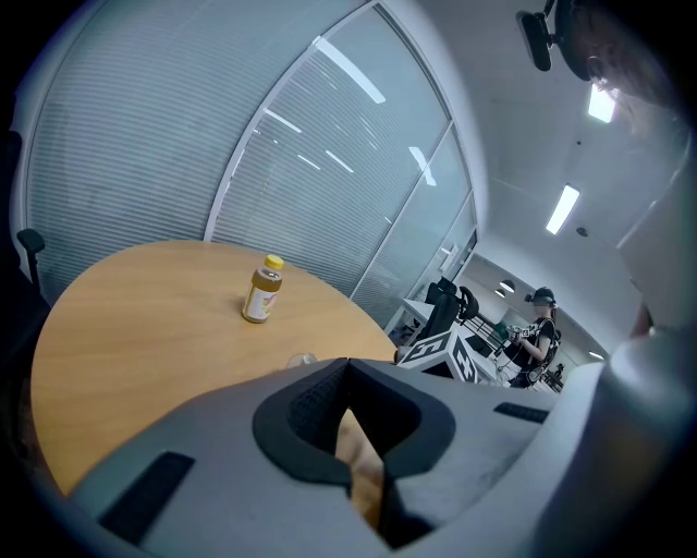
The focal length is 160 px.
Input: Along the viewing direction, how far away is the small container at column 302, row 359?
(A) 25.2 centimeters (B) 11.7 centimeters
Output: A
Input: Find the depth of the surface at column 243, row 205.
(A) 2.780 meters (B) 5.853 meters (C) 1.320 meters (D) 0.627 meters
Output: D
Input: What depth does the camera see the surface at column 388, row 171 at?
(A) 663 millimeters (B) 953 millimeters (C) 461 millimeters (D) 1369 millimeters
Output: B
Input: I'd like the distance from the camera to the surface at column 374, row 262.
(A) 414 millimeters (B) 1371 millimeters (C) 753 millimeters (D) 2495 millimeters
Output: B
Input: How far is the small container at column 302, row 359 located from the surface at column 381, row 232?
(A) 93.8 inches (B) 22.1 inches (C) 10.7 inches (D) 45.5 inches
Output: D
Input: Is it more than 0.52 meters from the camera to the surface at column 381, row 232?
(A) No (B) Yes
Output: B
